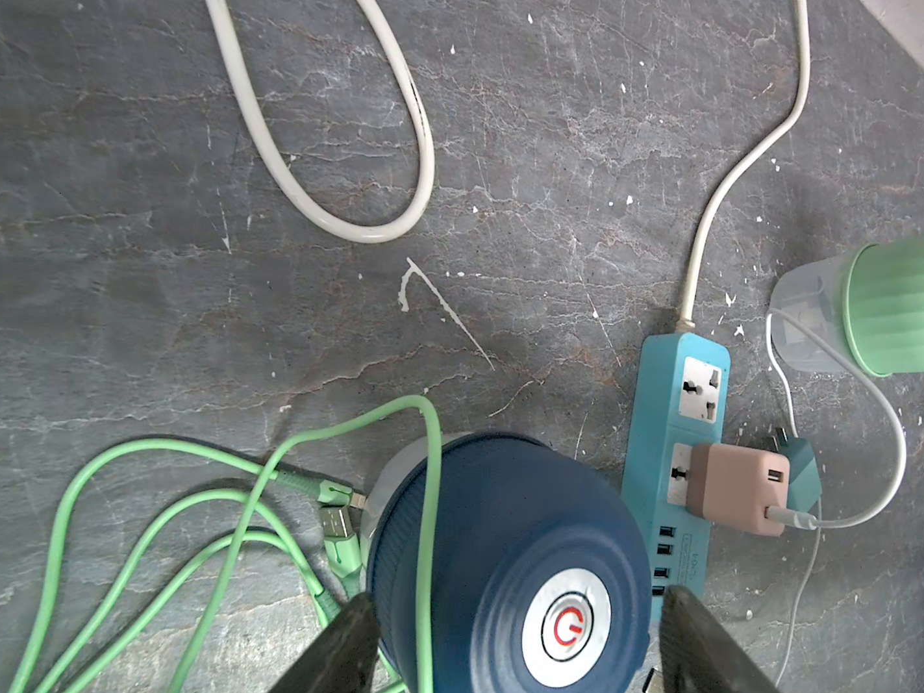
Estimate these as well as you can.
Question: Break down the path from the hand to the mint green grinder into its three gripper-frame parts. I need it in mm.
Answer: Right by 236mm / up by 0mm / forward by 199mm.

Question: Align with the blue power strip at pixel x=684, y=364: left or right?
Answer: Right.

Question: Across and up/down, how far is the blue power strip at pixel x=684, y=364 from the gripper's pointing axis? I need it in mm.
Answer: Right by 98mm / down by 26mm.

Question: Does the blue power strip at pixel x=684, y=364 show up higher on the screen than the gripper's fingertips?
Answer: Yes.

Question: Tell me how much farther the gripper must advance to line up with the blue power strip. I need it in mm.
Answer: 173mm.

